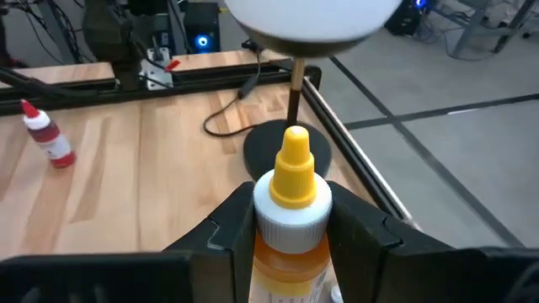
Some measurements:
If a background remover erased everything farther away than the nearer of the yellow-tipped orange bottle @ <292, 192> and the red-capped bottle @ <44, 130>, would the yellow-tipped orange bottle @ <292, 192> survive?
Yes.
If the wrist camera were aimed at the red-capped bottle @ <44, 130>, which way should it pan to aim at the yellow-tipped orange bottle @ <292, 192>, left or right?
Right.
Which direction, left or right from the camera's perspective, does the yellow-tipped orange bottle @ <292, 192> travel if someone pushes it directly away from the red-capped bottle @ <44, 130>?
Right.
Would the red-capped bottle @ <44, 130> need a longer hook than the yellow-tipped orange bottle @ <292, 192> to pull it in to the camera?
Yes.
